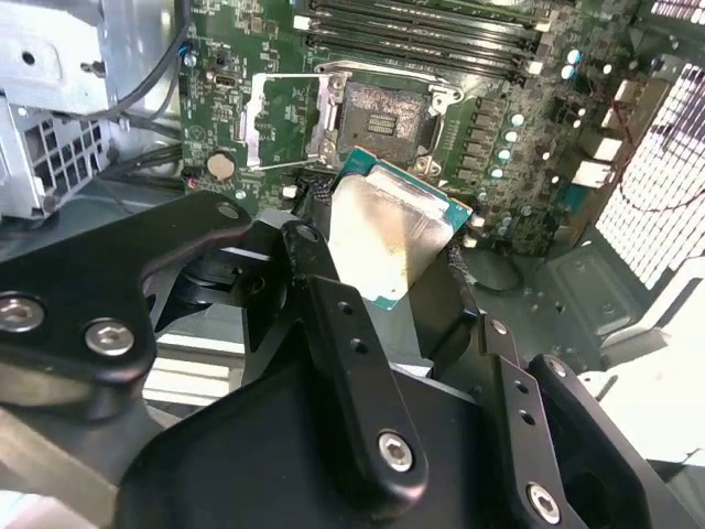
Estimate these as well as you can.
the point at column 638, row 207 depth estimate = 11 inches
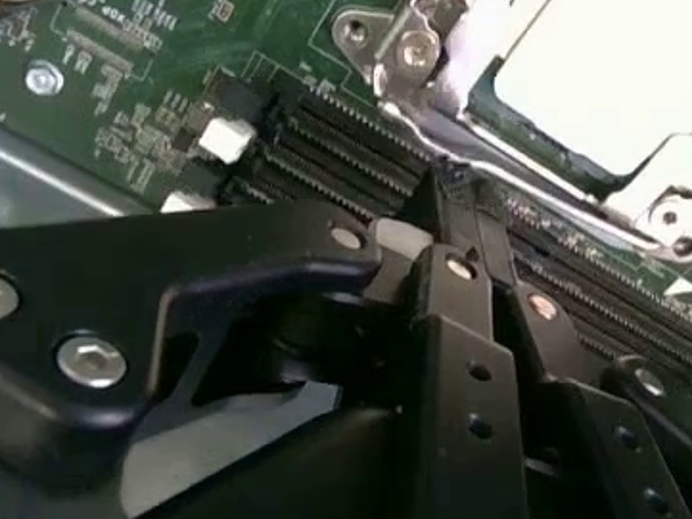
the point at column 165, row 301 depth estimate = 3 inches
